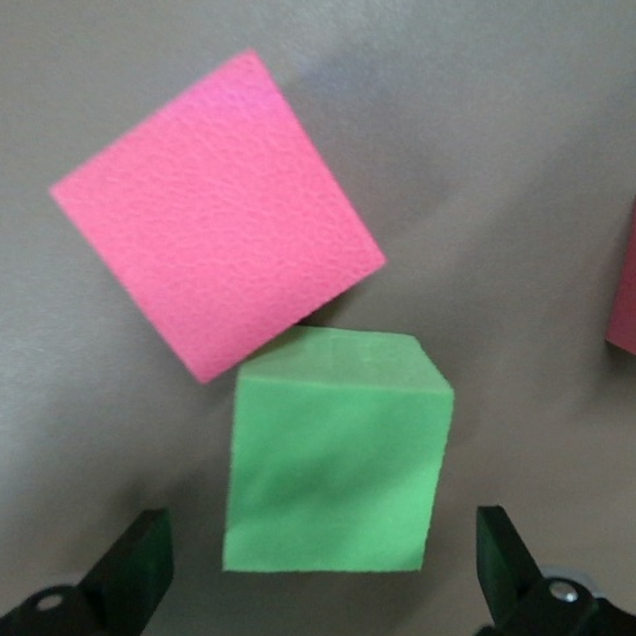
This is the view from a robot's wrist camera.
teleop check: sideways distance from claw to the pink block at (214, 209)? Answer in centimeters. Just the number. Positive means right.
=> -2.2
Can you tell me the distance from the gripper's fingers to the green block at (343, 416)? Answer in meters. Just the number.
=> 0.057
